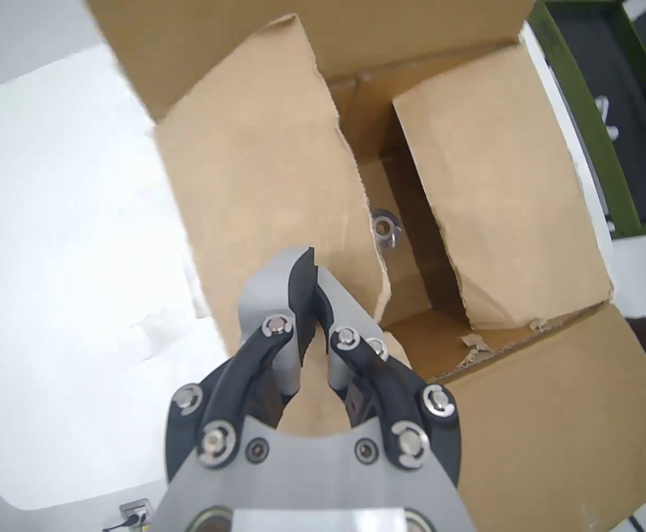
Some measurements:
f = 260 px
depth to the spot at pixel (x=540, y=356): 7.2 inches.
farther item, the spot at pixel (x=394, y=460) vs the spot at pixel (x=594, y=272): The spot at pixel (x=594, y=272).
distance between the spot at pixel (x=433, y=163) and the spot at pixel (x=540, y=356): 6.8 inches.
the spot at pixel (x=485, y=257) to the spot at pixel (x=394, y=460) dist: 8.2 inches.
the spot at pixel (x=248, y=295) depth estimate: 4.0 inches.
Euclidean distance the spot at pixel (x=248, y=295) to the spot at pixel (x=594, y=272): 10.5 inches.
